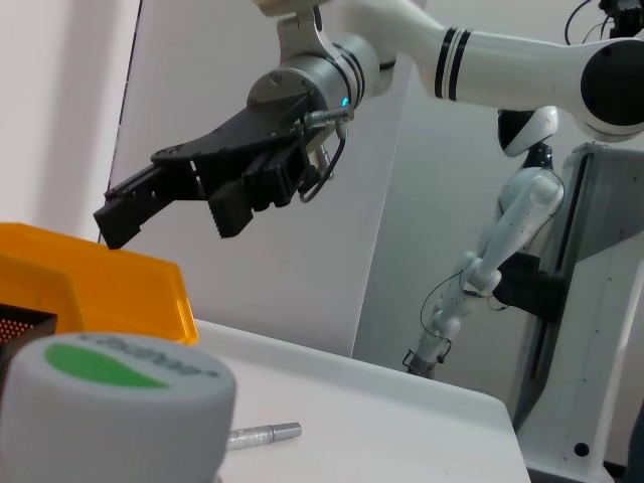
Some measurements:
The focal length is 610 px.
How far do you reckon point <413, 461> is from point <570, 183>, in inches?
61.6 inches

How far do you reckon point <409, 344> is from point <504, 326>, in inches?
13.6 inches

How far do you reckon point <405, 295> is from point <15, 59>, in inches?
68.5 inches

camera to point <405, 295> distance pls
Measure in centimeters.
223.1 centimeters

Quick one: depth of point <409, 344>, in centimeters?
223.1 centimeters

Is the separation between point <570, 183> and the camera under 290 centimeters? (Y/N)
Y

